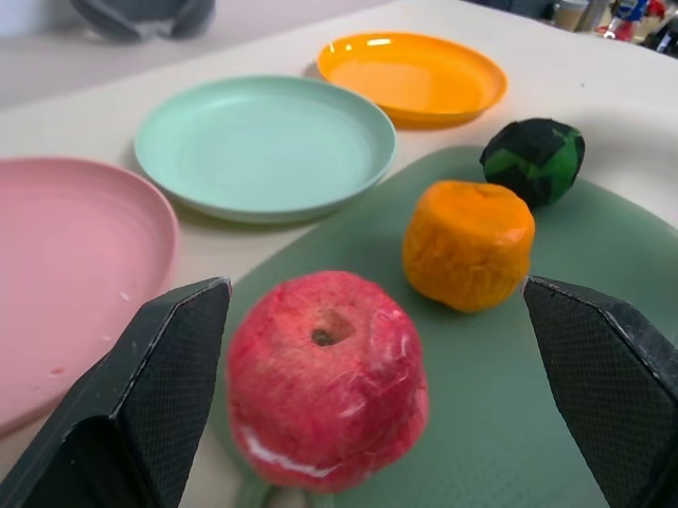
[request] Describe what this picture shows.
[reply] A black two-fingered gripper is over a green board holding a red, an orange and a dark green fruit-like object, with pink, mint green and orange plates nearby on a white table.
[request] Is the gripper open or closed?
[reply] It is open.
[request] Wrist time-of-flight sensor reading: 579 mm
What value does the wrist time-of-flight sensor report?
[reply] 579 mm
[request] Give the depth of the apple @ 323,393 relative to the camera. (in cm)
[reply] Approx. 12.2 cm
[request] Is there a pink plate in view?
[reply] Yes, there is a pink plate on the left.
